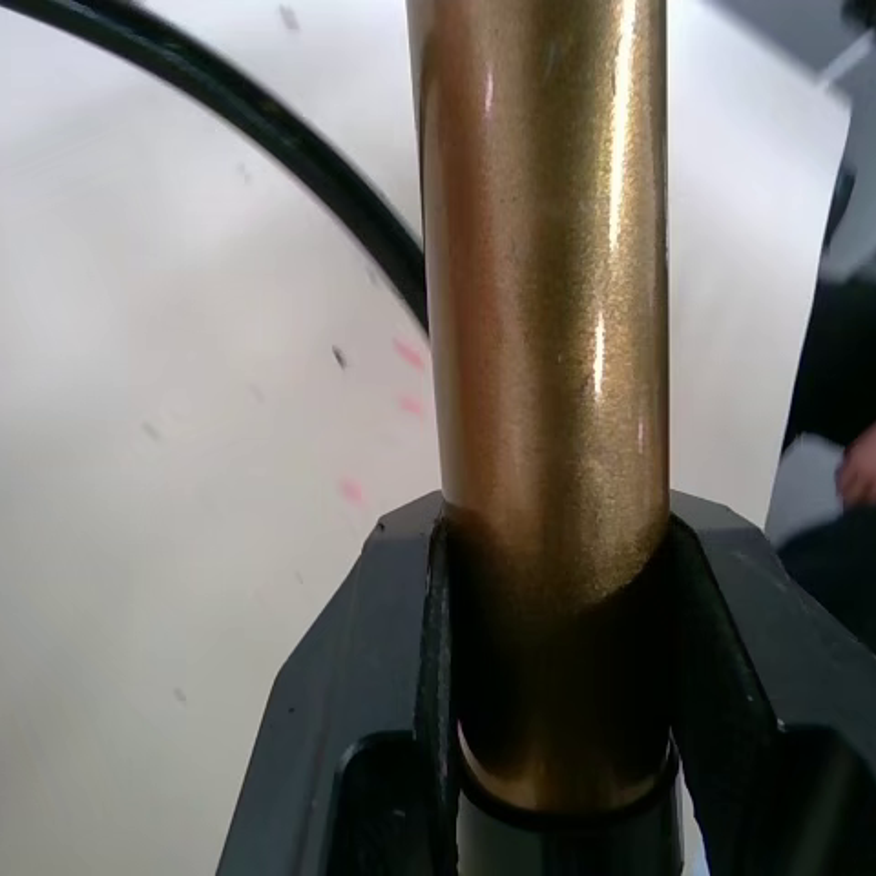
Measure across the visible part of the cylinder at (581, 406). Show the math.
True size: about 2.5 cm
Endpoints: (436, 408), (666, 405)
Size in pixels = sqrt((666 - 436)^2 + (408 - 405)^2) = 230 px
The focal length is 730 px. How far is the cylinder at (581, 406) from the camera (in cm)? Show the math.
Distance = focal length * true size / size in pixels = 730 * 2.5 / 230 = 7.9 cm
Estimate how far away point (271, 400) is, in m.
0.192
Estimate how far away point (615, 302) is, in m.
0.075
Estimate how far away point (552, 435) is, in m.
0.075
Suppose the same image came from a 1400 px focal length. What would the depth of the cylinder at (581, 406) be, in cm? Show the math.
Distance = focal length * true size / size in pixels = 1400 * 2.5 / 230 = 15.2 cm
